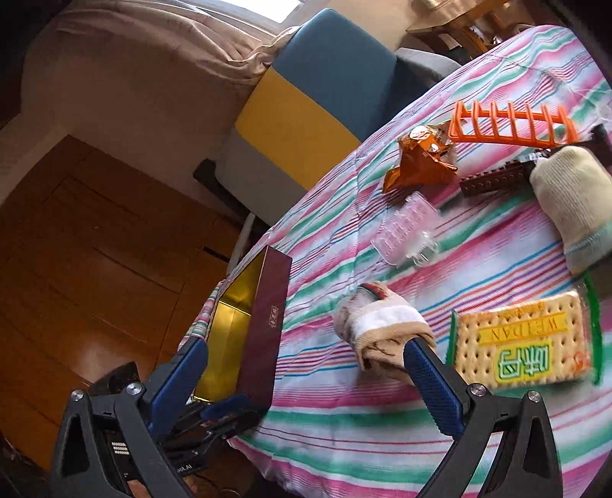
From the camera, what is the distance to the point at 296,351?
289mm

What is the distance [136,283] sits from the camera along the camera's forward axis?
3.978 feet

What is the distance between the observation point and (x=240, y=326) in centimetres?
58.5

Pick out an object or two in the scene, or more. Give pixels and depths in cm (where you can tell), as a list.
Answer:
- rolled brown-and-white sock (379, 326): 14.0 cm
- cracker packet (524, 345)
- orange rack (509, 126)
- orange snack bag (421, 161): 18.8 cm
- brown brick strip (493, 182): 13.5 cm
- cream sock (574, 199)

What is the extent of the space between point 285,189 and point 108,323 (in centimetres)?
129.9

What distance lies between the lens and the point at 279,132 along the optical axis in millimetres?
923

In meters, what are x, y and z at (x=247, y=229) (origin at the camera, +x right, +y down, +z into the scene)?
(-0.325, -0.223, 1.293)

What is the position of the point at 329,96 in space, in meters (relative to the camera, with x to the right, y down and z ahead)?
(0.093, -0.676, 0.737)

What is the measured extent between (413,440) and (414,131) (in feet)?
0.889

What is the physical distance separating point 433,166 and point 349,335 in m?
0.167

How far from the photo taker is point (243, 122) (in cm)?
94.9

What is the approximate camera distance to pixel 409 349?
10.1cm

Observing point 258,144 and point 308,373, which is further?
point 258,144

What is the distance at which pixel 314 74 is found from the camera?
0.683m

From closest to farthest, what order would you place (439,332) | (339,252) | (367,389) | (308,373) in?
(439,332) < (367,389) < (308,373) < (339,252)

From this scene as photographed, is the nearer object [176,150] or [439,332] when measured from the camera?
[439,332]

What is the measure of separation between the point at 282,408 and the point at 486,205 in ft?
0.990

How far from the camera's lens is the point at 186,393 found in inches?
3.17
